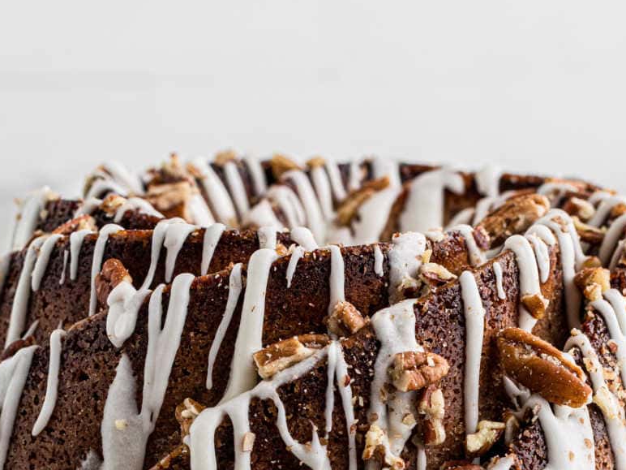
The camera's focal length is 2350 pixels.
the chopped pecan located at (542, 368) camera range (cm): 56
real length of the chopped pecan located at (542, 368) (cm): 3
